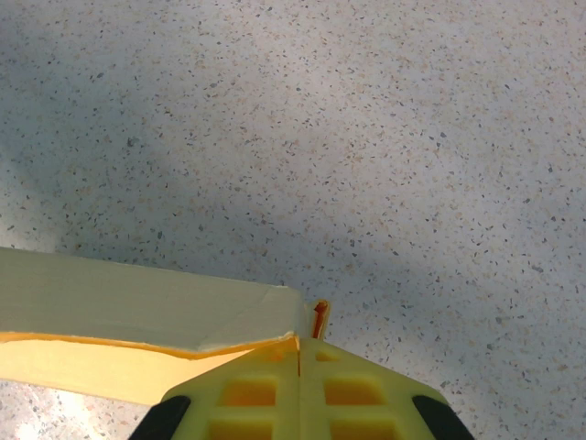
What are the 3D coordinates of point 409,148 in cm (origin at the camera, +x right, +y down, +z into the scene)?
(8.1, -5.3, 25.3)

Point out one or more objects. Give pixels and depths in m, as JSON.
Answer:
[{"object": "box", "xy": [138, 297], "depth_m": 0.106}]

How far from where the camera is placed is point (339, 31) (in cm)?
28.2

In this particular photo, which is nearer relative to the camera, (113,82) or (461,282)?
(461,282)

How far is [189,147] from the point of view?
250 millimetres

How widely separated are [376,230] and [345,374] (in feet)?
0.562

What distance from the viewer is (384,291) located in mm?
223

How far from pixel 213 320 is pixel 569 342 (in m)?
0.229

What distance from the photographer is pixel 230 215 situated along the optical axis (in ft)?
0.773

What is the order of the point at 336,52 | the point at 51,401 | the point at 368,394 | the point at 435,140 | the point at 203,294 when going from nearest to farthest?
the point at 368,394 < the point at 203,294 < the point at 51,401 < the point at 435,140 < the point at 336,52

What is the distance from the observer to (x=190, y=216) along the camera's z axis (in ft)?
0.770

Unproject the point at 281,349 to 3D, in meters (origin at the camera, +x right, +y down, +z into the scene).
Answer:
(-0.003, 0.029, 0.083)

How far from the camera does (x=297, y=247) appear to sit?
230 mm

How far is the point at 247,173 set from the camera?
244 millimetres

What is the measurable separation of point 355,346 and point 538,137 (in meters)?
0.201

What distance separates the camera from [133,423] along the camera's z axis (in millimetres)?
198

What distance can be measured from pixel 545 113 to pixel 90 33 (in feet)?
1.159

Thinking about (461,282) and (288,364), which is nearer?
(288,364)
